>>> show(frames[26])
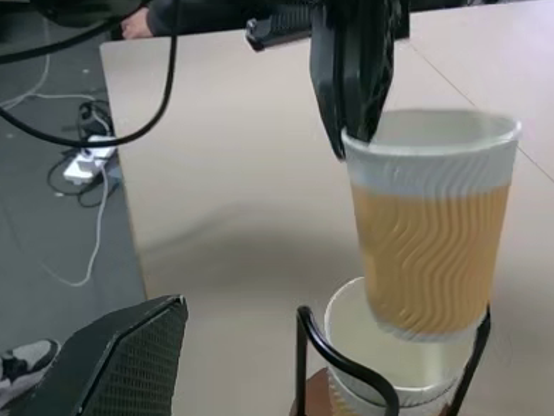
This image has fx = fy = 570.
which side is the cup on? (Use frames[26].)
right
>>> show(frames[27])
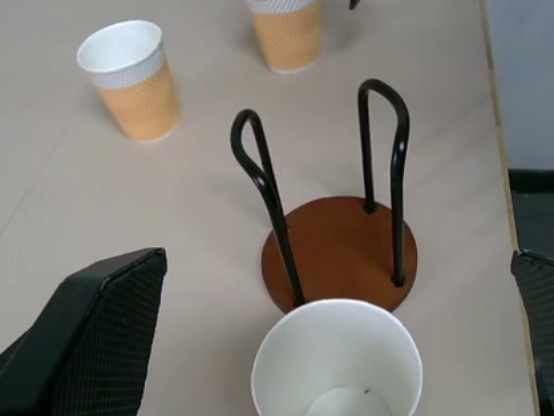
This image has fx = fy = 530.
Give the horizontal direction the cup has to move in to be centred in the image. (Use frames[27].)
right
